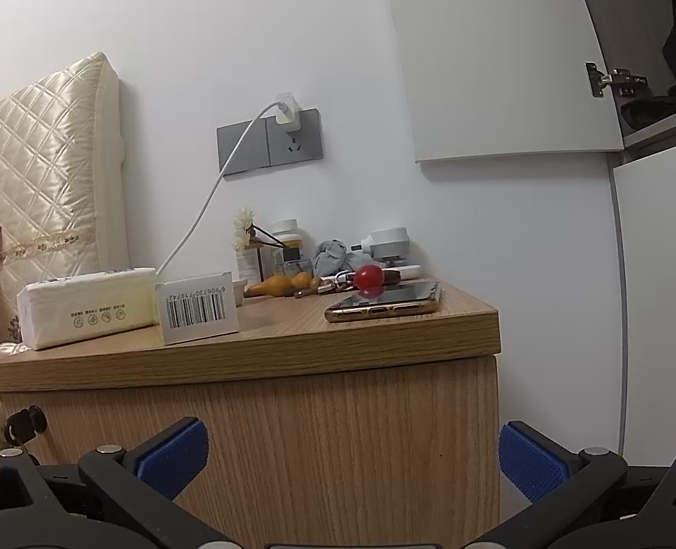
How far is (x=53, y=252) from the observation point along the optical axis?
24.70 inches

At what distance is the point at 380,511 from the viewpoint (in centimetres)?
26.8

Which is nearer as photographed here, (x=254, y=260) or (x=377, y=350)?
(x=377, y=350)

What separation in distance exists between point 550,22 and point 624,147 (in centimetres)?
24.5

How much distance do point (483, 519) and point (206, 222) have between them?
628mm

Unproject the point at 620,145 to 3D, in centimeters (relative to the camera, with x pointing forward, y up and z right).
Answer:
(61.9, 22.3, 46.0)

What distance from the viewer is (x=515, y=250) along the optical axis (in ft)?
2.240

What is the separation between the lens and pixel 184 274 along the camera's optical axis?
0.748 metres

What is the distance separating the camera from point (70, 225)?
0.632 metres

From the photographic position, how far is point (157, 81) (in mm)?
737

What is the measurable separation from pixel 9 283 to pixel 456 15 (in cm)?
87.6

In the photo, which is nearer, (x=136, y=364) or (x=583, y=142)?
(x=136, y=364)

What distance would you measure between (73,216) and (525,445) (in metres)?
0.724

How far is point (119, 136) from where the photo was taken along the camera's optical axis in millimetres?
738

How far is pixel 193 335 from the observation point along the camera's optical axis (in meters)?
0.278

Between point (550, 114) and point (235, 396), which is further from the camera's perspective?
point (550, 114)

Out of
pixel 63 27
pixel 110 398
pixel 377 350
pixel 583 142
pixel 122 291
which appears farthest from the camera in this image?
pixel 63 27

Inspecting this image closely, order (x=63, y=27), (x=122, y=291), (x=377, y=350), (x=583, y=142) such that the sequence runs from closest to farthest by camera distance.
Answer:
(x=377, y=350) < (x=122, y=291) < (x=583, y=142) < (x=63, y=27)

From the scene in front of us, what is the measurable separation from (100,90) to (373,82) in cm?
47.5

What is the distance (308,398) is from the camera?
26.9 cm

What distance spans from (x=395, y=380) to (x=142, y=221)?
2.109 ft

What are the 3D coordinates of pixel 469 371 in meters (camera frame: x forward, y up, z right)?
(0.257, -0.057, 0.078)

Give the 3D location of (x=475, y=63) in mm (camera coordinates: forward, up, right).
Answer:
(651, 344, 216)
